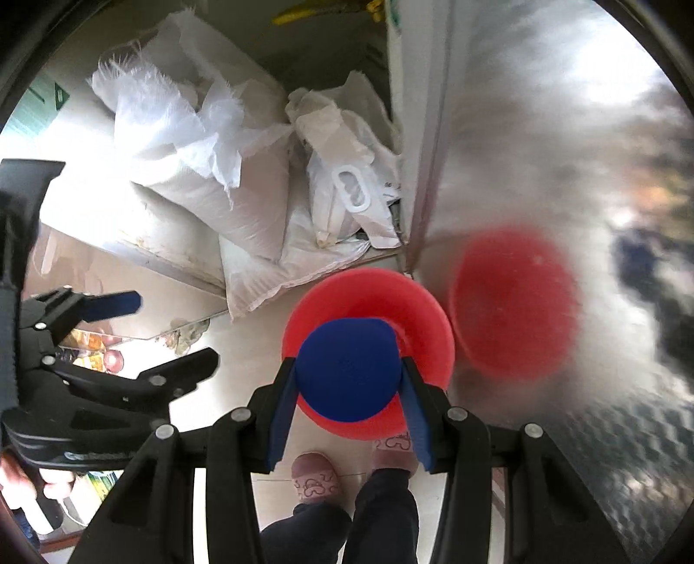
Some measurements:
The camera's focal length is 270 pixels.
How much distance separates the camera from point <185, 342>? Approx. 61.8 centimeters
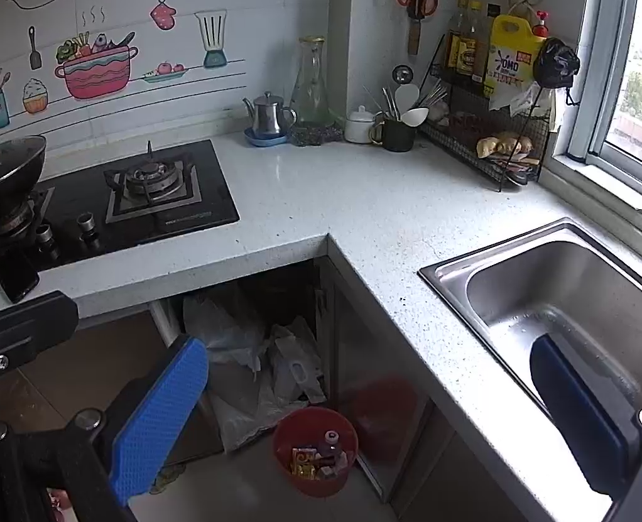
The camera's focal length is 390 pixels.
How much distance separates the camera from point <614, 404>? Approx. 5.8 centimeters
